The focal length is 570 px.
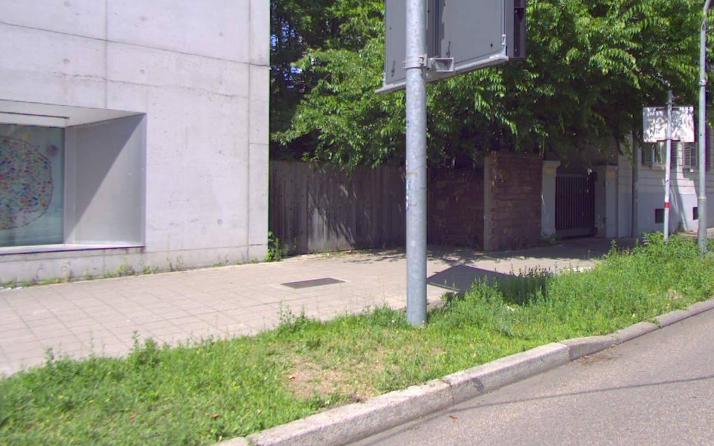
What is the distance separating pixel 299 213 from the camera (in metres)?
12.1

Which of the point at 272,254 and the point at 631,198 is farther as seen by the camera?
the point at 631,198

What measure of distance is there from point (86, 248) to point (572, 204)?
43.8ft

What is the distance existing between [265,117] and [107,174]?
9.42 feet

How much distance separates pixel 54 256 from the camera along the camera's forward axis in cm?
896

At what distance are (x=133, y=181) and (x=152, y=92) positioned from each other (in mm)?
1430

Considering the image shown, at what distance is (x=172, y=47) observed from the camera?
32.0 ft

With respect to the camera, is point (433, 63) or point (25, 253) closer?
point (433, 63)

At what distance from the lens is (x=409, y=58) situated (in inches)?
232

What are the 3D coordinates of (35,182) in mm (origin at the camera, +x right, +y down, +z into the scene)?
(-4905, -620, 9264)

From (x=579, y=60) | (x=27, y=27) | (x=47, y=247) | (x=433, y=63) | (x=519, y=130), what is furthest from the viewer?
(x=519, y=130)

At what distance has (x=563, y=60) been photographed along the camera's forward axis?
962 cm

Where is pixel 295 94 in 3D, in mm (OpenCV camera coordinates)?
(-1542, -3157, 14473)

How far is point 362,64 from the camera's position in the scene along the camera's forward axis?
34.8ft

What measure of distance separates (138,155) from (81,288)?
2.31 meters

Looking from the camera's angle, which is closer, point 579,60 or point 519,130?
point 579,60

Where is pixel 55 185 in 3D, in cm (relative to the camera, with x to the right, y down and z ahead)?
(-469, -59, 941)

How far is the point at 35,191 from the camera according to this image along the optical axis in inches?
365

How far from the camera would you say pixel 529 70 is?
34.9 feet

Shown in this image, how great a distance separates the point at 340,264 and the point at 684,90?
9.17m

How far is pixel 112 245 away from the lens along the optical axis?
951 cm

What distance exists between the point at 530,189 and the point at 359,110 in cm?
452

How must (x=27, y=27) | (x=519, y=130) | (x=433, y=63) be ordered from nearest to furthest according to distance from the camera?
(x=433, y=63) < (x=27, y=27) < (x=519, y=130)
